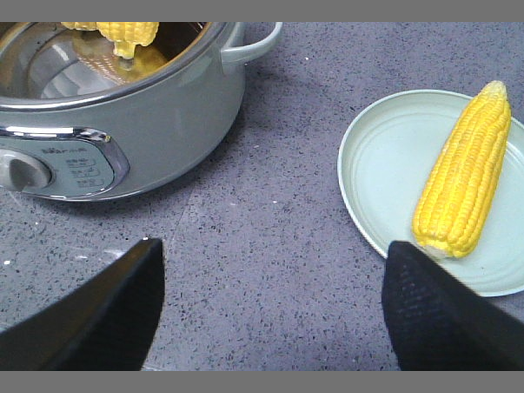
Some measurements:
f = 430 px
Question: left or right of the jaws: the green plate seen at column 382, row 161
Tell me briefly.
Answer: Right, no doubt.

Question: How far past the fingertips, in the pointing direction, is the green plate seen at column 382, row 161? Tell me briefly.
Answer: Roughly 10.4 inches.

